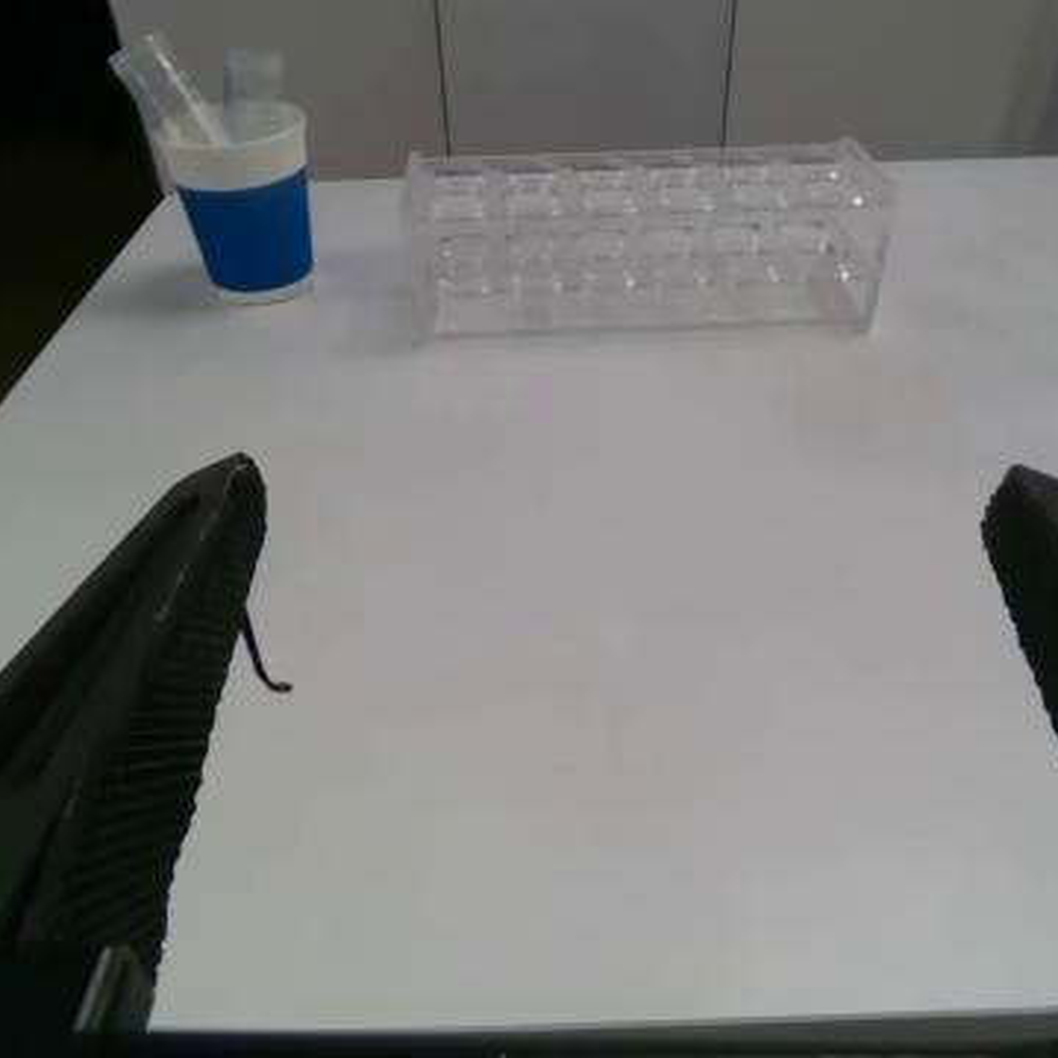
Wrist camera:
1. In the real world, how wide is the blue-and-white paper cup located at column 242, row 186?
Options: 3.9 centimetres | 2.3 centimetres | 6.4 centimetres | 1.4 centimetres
6.4 centimetres
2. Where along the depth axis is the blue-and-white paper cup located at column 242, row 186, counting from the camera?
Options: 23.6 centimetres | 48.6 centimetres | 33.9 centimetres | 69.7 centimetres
48.6 centimetres
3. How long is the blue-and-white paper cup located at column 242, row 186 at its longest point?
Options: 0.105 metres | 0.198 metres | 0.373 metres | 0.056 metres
0.105 metres
